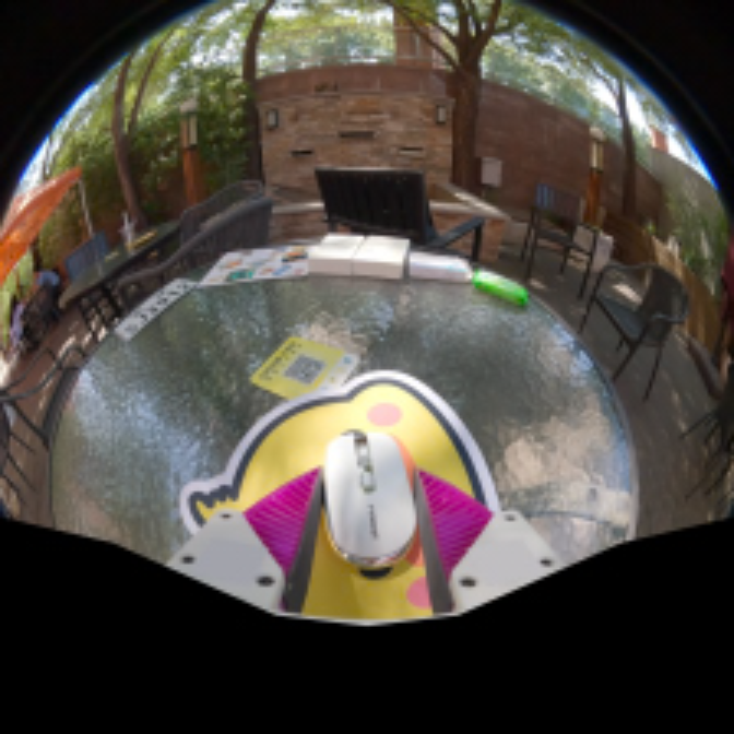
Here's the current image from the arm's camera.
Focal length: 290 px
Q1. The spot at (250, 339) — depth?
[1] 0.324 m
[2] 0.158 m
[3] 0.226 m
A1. 1

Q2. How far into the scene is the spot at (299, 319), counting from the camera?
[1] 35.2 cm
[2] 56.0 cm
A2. 1

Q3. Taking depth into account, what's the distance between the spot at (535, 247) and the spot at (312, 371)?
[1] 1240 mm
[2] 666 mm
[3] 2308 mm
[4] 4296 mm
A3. 3

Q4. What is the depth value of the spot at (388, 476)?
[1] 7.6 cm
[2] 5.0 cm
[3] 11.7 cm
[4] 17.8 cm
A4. 4

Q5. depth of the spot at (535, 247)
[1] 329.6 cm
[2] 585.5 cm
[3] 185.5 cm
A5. 3

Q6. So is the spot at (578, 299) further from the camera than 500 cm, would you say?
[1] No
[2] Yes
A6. 1

